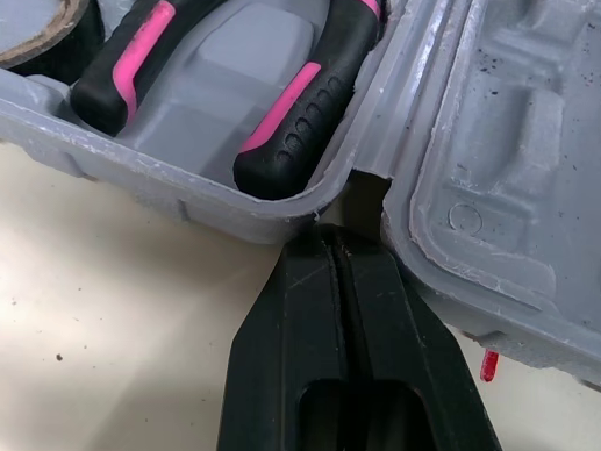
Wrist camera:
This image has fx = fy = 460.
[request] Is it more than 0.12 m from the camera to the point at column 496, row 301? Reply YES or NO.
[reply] NO
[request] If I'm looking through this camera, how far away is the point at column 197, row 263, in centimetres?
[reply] Roughly 9.3 cm.
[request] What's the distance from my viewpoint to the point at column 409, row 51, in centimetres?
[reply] I'd estimate 10.5 cm.
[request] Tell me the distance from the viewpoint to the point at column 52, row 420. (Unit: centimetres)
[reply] 8.0 cm.
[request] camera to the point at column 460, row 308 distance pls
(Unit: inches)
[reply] Approximately 3.1 in.
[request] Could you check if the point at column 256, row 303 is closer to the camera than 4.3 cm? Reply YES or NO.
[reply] NO
